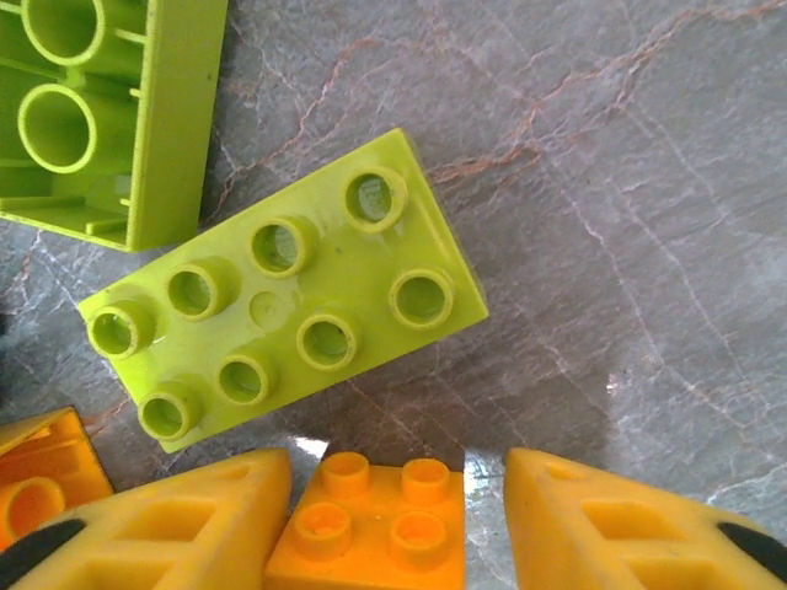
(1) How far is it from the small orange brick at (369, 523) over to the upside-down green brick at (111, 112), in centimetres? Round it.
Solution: 8 centimetres
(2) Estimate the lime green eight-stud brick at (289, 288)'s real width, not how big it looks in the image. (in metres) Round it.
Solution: 0.03 metres
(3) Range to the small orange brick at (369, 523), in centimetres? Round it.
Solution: 8 centimetres
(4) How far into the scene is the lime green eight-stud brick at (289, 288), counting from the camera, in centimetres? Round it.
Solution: 8 centimetres
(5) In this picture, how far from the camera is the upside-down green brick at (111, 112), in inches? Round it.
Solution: 3 inches
